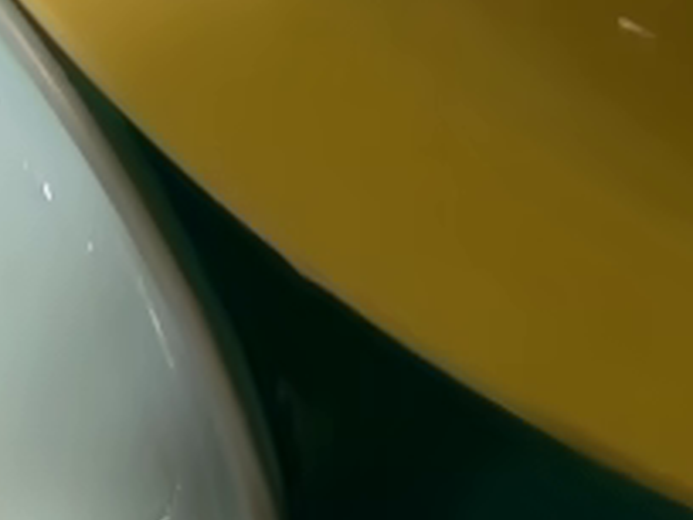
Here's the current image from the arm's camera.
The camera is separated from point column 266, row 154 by 8.8 centimeters.
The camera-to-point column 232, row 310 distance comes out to 9.6 centimeters.
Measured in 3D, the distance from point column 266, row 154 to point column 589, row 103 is 2.5 centimeters.
